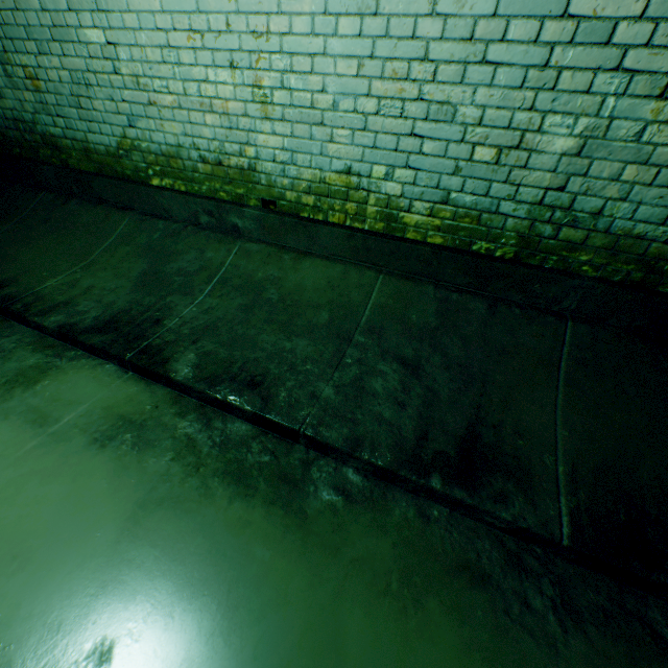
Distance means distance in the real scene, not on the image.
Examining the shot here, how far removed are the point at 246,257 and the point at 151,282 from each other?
2.63 ft

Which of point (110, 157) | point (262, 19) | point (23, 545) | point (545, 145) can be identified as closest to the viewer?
point (23, 545)

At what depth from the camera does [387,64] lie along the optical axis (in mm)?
1964

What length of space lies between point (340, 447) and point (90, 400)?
5.00 feet

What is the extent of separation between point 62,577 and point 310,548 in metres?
0.96

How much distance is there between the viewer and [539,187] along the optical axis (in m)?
1.99

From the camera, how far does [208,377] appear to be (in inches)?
79.6

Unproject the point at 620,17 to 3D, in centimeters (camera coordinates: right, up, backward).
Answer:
(131, 144, -152)

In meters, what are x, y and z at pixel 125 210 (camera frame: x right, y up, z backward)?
(-2.03, 1.21, -3.26)

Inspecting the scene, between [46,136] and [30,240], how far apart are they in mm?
1144

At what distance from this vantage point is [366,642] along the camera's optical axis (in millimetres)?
1201

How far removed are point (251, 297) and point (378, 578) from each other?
192 centimetres

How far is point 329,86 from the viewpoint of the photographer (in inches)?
84.5

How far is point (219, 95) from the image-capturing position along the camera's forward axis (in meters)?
2.47

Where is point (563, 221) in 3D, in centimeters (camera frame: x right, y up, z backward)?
(139, 68, -203)

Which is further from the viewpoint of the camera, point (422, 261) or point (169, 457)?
point (422, 261)

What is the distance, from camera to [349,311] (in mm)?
2393

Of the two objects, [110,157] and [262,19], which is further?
[110,157]

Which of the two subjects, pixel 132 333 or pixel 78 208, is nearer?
pixel 132 333

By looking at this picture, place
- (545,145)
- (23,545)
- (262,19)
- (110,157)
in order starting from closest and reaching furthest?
1. (23,545)
2. (545,145)
3. (262,19)
4. (110,157)

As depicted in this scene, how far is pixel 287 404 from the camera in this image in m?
1.89

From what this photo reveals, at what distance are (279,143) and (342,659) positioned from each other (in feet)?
9.52

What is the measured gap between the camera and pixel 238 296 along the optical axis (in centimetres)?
257
